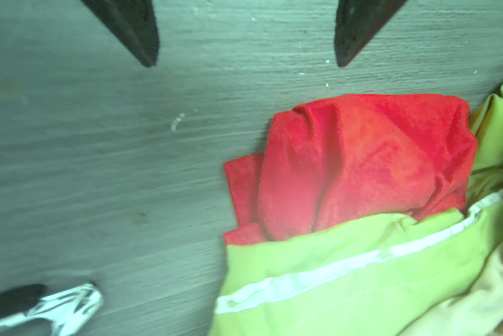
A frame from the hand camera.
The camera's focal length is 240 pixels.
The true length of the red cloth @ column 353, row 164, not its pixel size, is eighteen centimetres.
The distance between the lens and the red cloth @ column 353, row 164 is fifteen centimetres.
